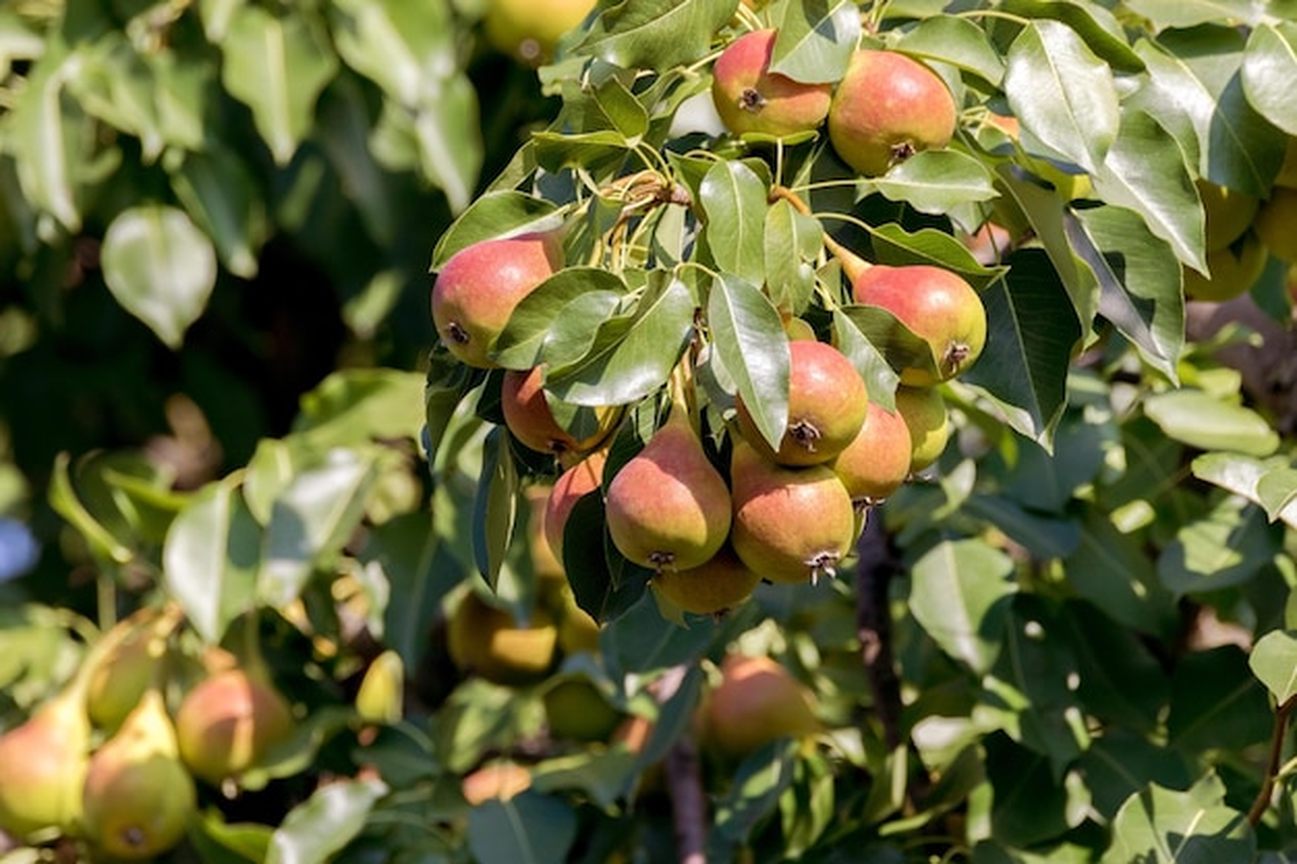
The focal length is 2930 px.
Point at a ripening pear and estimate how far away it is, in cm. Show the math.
Position in the image: (668, 500)
Edge pixels: (659, 568), (680, 409)
Apparent size = √((680 − 659)² + (568 − 409)²) = 160 px
Physical size ≈ 6.5 cm
Depth = focal length × physical size ÷ apparent size = 2930 × 6.5 ÷ 160 = 119.0 cm
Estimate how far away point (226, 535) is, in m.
1.864
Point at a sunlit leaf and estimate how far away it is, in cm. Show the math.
Position in the image: (1063, 94)
Edge pixels: (1028, 25), (1101, 164)
Apparent size = √((1101 − 1028)² + (164 − 25)²) = 157 px
Physical size ≈ 6.8 cm
Depth = focal length × physical size ÷ apparent size = 2930 × 6.8 ÷ 157 = 126.9 cm
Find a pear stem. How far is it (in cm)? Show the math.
Position in the image: (829, 241)
Edge pixels: (777, 187), (860, 272)
Apparent size = √((860 − 777)² + (272 − 187)²) = 119 px
Physical size ≈ 5.1 cm
Depth = focal length × physical size ÷ apparent size = 2930 × 5.1 ÷ 119 = 125.6 cm
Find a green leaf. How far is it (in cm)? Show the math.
Position in the image: (1028, 347)
Edge pixels: (1026, 249), (1030, 438)
Apparent size = √((1030 − 1026)² + (438 − 249)²) = 189 px
Physical size ≈ 8.4 cm
Depth = focal length × physical size ÷ apparent size = 2930 × 8.4 ÷ 189 = 130.2 cm
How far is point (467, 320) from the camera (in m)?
1.220
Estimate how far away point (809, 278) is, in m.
1.231
